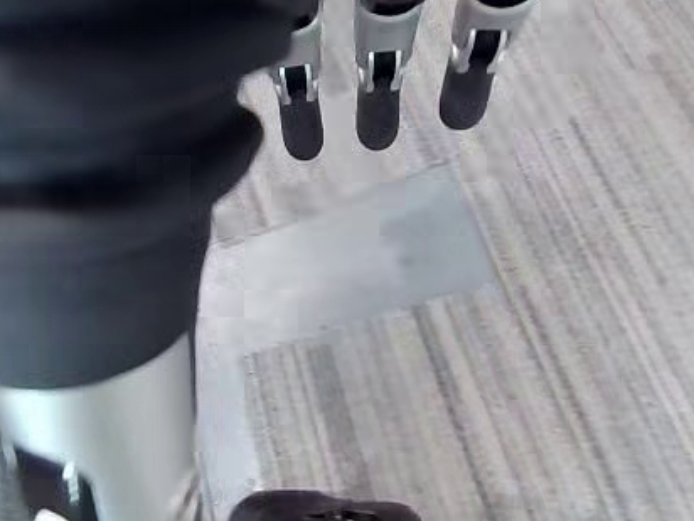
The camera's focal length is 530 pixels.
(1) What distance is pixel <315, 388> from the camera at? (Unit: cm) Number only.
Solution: 54.4
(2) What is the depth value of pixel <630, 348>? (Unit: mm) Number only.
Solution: 542
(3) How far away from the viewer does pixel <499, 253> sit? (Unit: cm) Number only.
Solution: 56.9
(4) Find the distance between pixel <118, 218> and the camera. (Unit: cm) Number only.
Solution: 6.2
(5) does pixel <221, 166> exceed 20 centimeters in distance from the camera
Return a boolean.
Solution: False
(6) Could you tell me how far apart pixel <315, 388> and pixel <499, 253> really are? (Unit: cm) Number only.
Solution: 23.1
